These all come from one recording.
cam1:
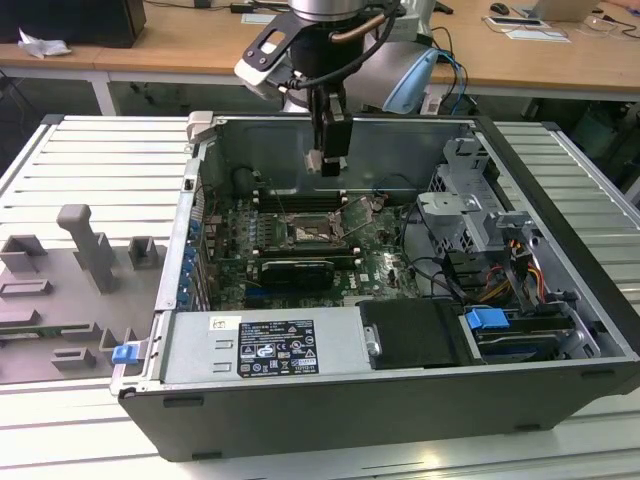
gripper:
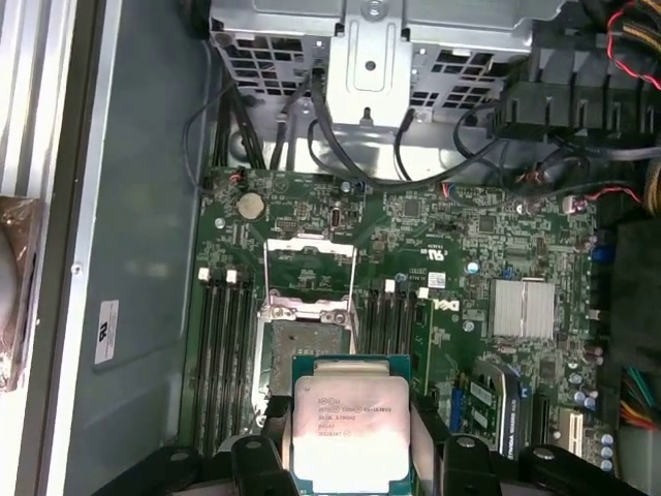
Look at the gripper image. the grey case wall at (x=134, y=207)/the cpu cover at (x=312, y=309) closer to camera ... the grey case wall
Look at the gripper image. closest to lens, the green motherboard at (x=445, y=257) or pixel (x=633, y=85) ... pixel (x=633, y=85)
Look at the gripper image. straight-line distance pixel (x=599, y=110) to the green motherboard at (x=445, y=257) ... 13 cm
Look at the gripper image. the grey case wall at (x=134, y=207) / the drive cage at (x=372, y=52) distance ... 16 cm
